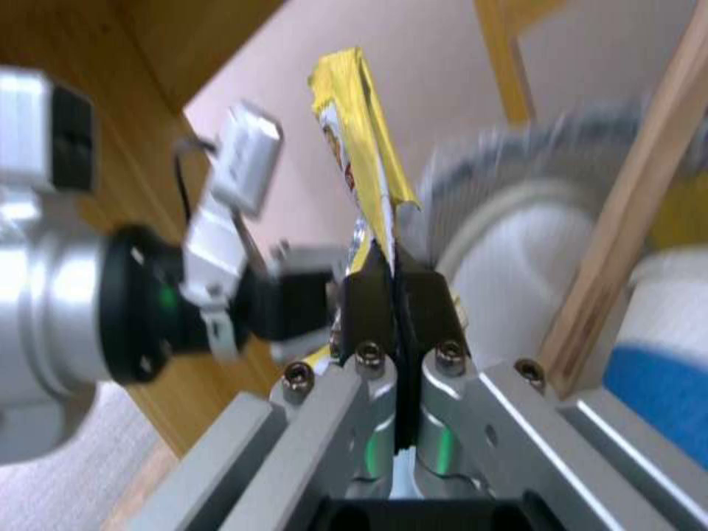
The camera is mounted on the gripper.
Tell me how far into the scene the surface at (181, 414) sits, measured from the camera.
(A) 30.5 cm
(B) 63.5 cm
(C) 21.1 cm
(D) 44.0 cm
B
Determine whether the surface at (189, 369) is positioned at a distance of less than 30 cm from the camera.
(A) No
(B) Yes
A
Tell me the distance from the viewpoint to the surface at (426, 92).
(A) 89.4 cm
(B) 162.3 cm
A
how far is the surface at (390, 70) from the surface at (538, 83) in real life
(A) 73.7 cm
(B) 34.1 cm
B
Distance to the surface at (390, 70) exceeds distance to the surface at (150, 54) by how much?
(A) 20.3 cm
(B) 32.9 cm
A
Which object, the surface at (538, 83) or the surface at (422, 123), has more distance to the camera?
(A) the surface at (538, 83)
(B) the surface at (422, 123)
B
